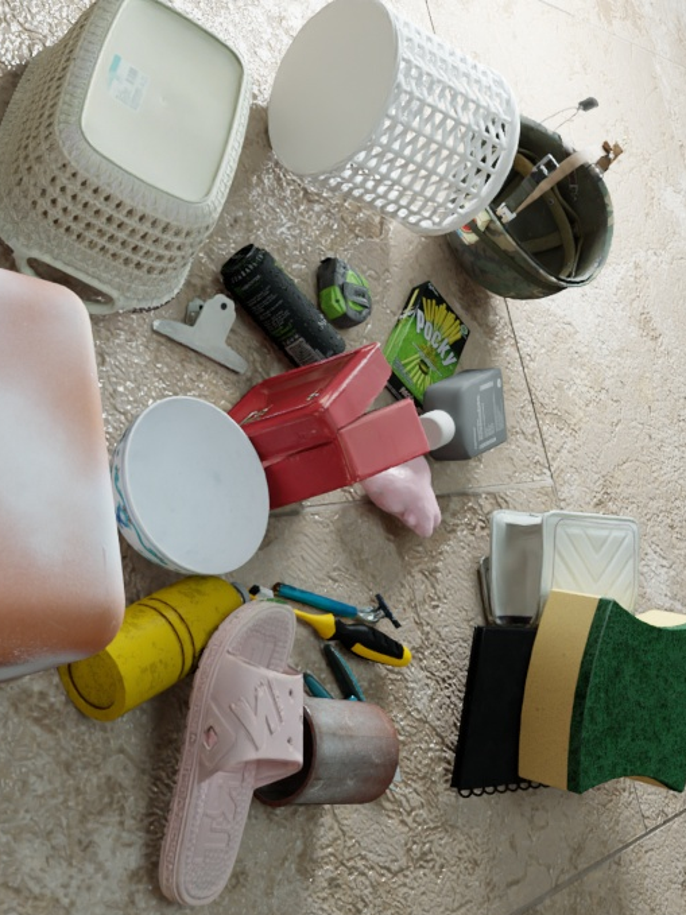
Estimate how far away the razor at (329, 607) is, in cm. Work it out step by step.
Edge pixels: (270, 589), (393, 612)
Real size parallel to the image plane ≈ 11.5 cm
Size in pixels = √((393 − 270)² + (612 − 589)²) = 125 px
Focal length ≈ 1240 px
Depth = focal length × real size / size in pixels = 1240 × 11.5 / 125 = 114.1 cm
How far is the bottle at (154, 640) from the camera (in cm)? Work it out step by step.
Edge pixels: (80, 712), (227, 581)
Real size parallel to the image plane ≈ 15.2 cm
Size in pixels = √((227 − 80)² + (712 − 581)²) = 197 px
Depth = focal length × real size / size in pixels = 1240 × 15.2 / 197 = 95.7 cm
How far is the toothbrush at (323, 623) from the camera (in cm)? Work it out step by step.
Edge pixels: (252, 586), (410, 662)
Real size parallel to the image plane ≈ 16.0 cm
Size in pixels = √((410 − 252)² + (662 − 586)²) = 175 px
Depth = focal length × real size / size in pixels = 1240 × 16.0 / 175 = 113.4 cm
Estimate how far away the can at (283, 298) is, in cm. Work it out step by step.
Edge pixels: (233, 253), (324, 359)
Real size parallel to the image plane ≈ 13.2 cm
Size in pixels = √((324 − 233)² + (359 − 253)²) = 140 px
Depth = focal length × real size / size in pixels = 1240 × 13.2 / 140 = 116.9 cm
